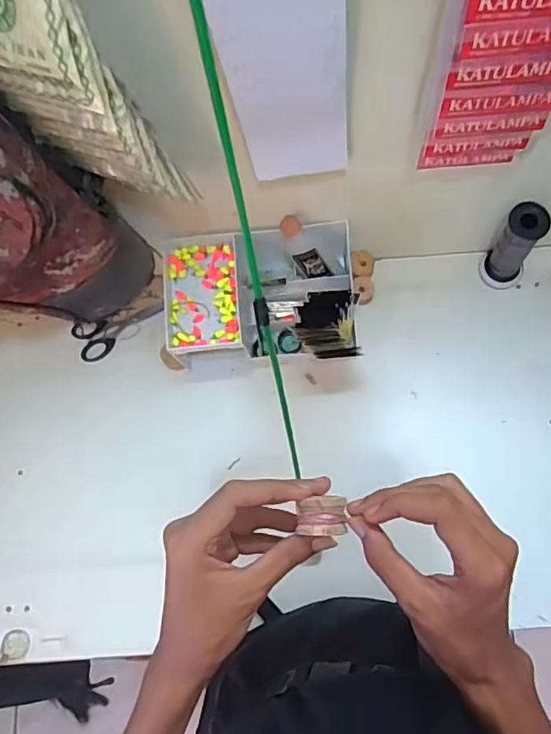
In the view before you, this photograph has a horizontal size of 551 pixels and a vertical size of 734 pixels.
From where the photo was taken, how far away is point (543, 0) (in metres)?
0.364

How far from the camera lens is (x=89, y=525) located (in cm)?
72.5

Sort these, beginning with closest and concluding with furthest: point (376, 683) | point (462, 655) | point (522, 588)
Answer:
point (462, 655) < point (376, 683) < point (522, 588)

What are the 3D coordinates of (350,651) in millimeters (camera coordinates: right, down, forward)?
(65, 245, 448)

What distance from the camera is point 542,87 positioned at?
445 millimetres

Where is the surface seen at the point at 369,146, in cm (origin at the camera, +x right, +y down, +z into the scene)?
(9.8, -22.0, 56.5)

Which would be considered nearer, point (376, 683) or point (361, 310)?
point (376, 683)

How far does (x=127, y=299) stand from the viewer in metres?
0.662

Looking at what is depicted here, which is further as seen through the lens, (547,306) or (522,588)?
(547,306)

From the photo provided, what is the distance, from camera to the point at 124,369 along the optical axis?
0.766 meters

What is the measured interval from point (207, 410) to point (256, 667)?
1.163ft

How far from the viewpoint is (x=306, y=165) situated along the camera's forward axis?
563mm

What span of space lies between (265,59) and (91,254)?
9.77 inches

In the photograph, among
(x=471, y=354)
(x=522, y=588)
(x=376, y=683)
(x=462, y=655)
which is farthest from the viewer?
(x=471, y=354)

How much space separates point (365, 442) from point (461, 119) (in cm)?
39.4

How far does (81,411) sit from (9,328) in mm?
155

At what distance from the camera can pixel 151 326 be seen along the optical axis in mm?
772

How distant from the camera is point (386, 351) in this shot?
0.727 m

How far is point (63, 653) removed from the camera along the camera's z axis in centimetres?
67.4

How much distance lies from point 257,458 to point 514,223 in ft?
1.409

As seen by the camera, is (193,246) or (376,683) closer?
(376,683)

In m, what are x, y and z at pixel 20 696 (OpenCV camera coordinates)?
(-0.372, 0.487, 0.808)

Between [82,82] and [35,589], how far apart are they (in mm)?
586
